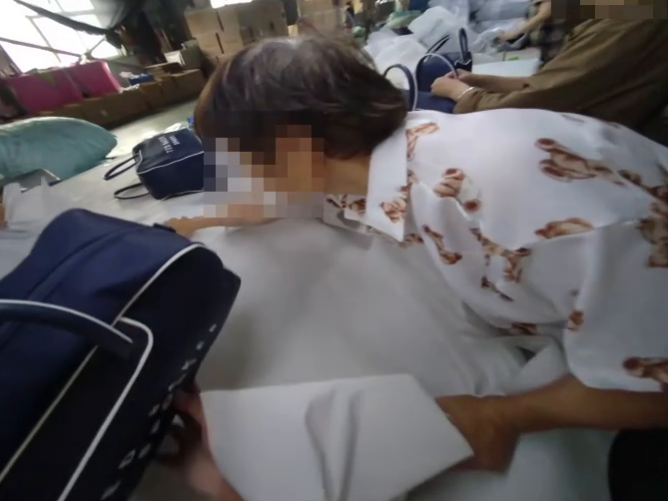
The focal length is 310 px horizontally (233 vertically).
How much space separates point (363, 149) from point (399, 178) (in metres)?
0.056

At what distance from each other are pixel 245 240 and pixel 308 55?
0.638 m

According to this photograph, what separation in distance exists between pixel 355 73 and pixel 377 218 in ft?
0.655

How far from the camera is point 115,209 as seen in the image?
1.080 metres

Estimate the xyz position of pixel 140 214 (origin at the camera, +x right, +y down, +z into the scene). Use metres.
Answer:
(-0.717, -0.165, 1.037)

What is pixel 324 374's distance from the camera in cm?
58.1

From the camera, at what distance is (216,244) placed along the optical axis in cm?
80.6

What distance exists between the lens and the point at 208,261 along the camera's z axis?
34.8cm

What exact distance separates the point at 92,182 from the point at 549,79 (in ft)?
5.026

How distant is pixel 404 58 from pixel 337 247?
1530 millimetres

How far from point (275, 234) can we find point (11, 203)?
1019mm

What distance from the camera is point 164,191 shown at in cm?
99.6

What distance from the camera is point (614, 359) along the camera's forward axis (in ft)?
1.071

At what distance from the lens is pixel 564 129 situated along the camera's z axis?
10.50 inches

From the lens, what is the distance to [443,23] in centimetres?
204.3

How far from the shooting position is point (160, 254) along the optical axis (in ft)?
0.916

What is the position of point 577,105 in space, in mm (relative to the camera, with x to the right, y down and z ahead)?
(488, -395, 691)

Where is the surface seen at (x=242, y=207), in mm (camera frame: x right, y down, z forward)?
(-230, -140, 754)
